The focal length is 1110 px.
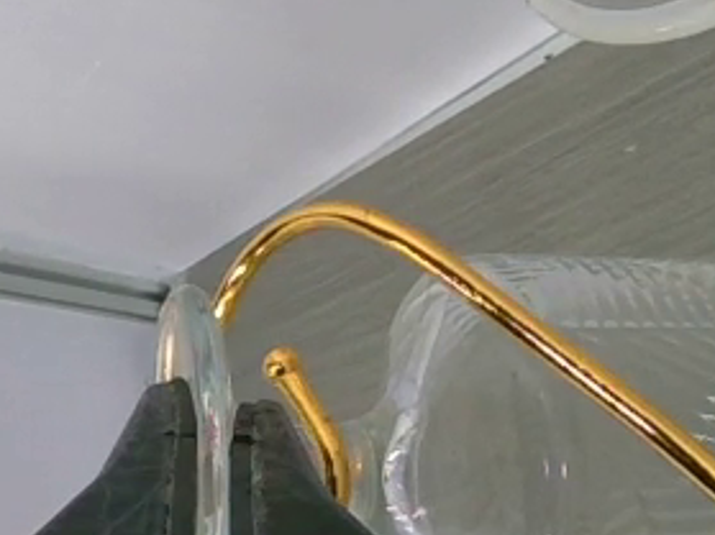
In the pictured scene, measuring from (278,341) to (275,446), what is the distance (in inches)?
25.33

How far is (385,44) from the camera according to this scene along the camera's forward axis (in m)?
0.628

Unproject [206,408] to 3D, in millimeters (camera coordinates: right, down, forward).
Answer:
(-19, 18, 137)

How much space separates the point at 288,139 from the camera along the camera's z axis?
0.717 m

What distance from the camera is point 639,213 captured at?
547 millimetres

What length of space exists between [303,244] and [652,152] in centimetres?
28.1

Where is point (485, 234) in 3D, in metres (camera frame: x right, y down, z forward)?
(0.069, -0.018, 0.626)

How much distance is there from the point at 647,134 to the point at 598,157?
30 millimetres

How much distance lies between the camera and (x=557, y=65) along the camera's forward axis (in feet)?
1.993

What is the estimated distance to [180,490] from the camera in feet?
0.344

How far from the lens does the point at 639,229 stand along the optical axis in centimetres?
54.5

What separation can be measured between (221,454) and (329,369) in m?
0.594

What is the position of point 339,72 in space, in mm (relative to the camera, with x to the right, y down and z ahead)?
(-12, -113, 650)

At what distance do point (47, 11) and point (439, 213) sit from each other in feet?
0.817

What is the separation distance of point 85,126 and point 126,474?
0.598 meters

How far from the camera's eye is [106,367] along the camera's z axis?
2.996 feet

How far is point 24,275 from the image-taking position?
34.03 inches

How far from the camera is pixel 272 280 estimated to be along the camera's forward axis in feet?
2.579
